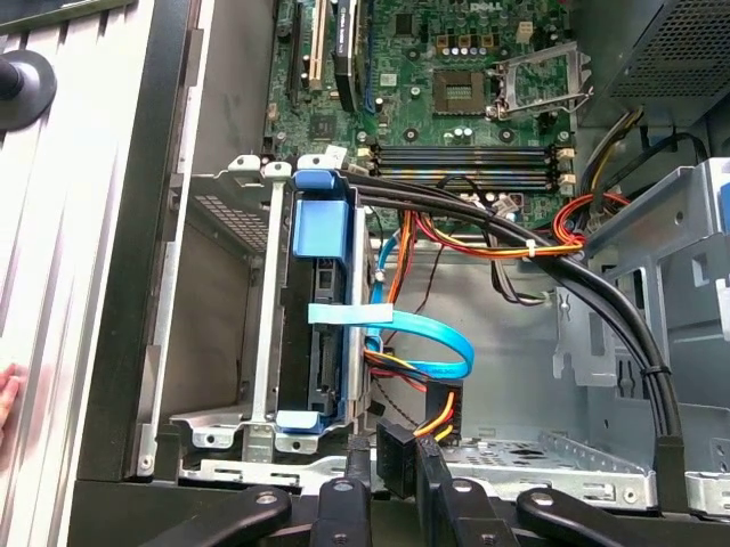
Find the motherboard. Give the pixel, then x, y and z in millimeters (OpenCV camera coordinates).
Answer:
(456, 68), at (75, -172, 369)

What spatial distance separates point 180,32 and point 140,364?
15.4cm

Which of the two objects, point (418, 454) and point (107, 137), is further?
point (107, 137)

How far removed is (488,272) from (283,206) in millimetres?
196

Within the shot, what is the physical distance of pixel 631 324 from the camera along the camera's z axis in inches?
8.29

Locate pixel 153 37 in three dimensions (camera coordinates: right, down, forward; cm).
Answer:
(-10.1, -11.4, 21.2)

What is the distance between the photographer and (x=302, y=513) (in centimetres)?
10.5

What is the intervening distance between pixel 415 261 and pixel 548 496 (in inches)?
10.15

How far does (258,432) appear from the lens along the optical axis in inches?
7.34

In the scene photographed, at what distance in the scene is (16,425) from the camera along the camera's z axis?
35.6cm

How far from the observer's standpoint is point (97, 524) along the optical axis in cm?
16.7

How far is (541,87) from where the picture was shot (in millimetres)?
359

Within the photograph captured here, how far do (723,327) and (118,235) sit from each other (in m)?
0.246

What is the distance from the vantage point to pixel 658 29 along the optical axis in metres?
0.257

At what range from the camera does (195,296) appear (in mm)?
264

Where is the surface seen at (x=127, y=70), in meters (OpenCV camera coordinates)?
(-0.223, -0.195, 0.418)

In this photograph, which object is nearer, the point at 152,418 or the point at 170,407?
the point at 152,418

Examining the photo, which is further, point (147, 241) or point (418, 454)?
point (147, 241)
